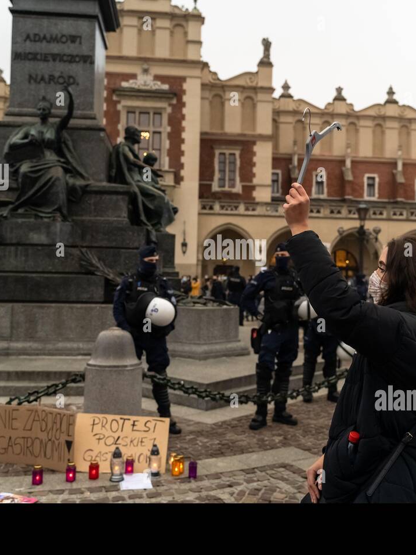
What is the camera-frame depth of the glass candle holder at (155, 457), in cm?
421.1
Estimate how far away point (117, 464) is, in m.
4.090
